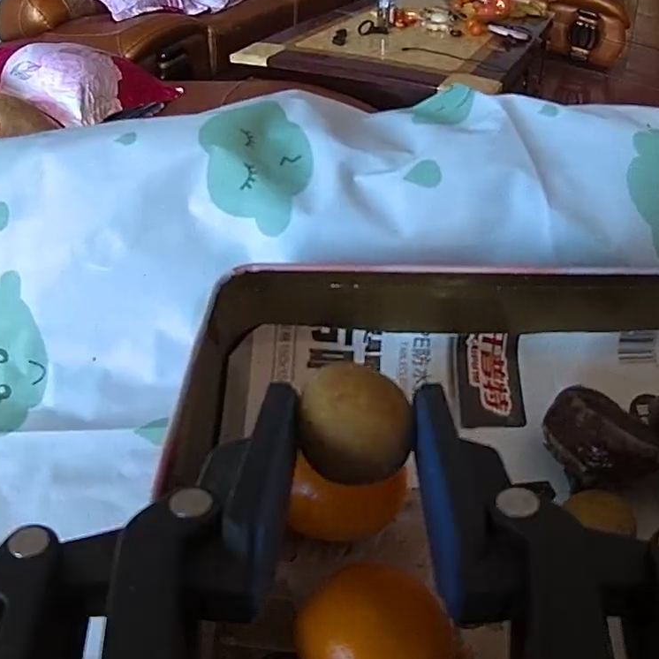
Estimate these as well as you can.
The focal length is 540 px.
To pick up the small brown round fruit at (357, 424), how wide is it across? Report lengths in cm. 2.3 centimeters
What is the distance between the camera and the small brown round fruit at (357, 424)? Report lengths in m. 0.105 meters
